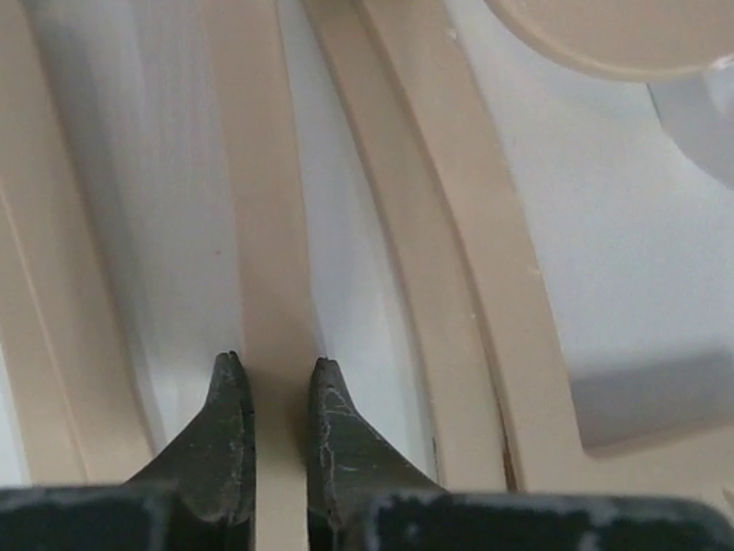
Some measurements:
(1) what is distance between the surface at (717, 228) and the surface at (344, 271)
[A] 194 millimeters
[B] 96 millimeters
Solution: B
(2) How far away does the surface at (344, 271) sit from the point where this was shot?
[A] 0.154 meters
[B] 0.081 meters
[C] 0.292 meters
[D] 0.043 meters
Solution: A
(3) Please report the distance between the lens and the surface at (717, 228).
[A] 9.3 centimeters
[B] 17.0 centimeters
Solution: B
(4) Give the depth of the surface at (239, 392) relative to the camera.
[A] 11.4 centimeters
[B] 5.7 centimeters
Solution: A
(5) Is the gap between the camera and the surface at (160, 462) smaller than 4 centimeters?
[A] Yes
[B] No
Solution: B
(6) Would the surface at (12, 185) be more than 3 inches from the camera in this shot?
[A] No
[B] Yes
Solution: B
